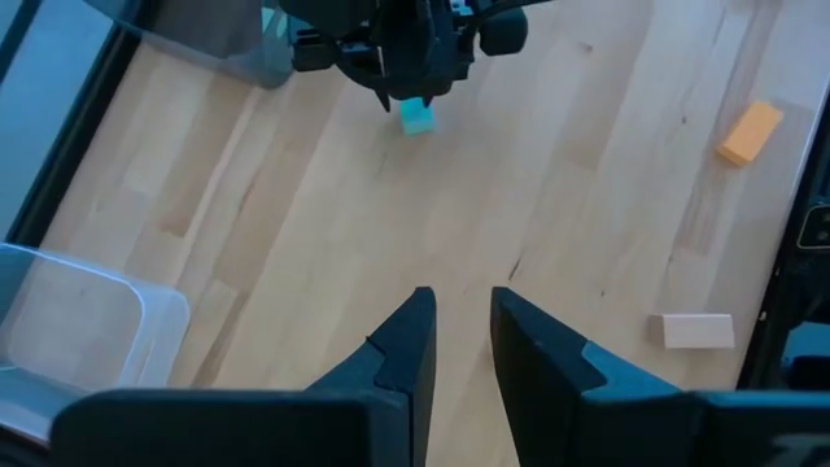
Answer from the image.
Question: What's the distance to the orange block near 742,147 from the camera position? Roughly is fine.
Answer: roughly 42 cm

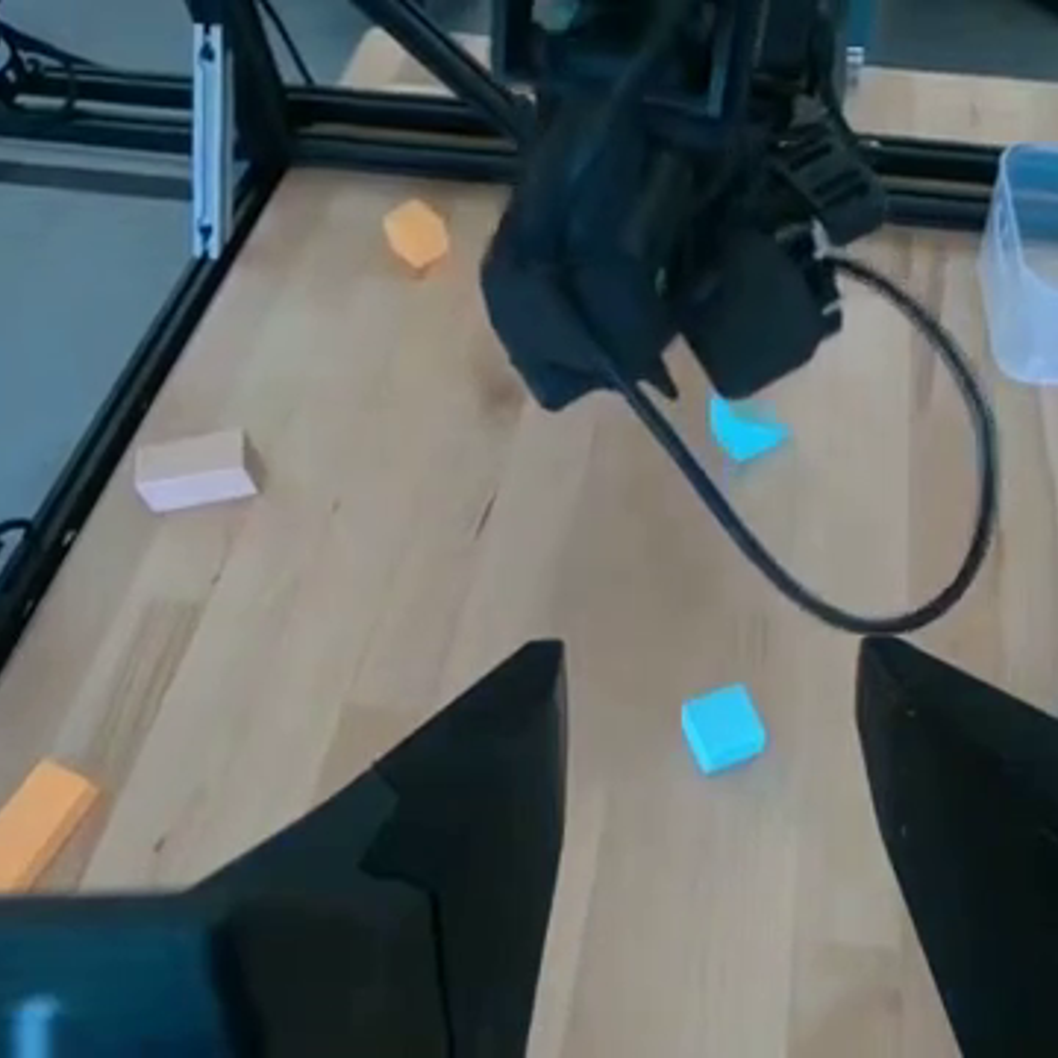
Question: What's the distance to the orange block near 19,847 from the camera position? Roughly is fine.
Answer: roughly 44 cm

